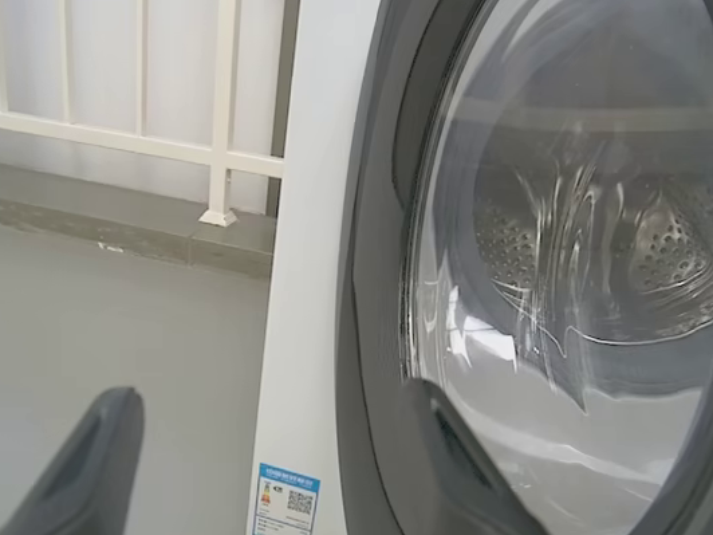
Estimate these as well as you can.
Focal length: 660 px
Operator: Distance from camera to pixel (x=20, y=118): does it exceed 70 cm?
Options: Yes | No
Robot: Yes
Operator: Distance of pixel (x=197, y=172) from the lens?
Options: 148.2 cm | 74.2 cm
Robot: 148.2 cm
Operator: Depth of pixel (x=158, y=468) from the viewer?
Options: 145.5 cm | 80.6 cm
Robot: 80.6 cm
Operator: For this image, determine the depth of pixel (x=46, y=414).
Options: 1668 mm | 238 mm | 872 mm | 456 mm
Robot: 872 mm
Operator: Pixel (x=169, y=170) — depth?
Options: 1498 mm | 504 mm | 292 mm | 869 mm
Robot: 1498 mm
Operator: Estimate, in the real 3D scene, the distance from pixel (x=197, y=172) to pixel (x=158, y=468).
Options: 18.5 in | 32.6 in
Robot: 32.6 in
